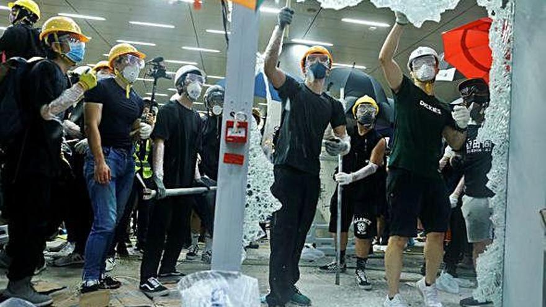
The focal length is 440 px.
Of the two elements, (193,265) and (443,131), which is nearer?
(443,131)

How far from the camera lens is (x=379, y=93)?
10.3 ft

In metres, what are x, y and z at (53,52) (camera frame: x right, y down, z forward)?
(-1.33, -0.61, 2.68)

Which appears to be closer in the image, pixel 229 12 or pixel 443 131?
pixel 229 12

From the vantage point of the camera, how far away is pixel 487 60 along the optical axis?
2729mm

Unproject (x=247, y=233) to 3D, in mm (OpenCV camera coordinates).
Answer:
(-123, 393, 2172)

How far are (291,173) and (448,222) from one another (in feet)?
3.54

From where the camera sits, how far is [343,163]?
10.2 ft

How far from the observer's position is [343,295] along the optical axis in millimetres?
2832

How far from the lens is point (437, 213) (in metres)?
2.63

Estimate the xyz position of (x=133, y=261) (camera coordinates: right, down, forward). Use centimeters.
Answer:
(-135, 105, 430)

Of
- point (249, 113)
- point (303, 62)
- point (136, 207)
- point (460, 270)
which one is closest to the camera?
point (249, 113)

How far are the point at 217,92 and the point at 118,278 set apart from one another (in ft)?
5.54

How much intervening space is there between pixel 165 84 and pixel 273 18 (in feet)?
30.9

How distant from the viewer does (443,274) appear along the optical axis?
3076 mm

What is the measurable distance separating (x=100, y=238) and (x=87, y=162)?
483 millimetres

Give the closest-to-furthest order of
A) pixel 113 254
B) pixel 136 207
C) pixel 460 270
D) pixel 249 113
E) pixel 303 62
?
pixel 249 113 → pixel 303 62 → pixel 460 270 → pixel 113 254 → pixel 136 207

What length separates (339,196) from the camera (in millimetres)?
2906

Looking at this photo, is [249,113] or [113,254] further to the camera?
[113,254]

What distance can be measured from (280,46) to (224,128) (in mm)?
508

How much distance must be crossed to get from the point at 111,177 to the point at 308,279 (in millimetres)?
1368

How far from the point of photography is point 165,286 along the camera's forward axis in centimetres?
315

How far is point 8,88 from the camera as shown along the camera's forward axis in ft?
7.93
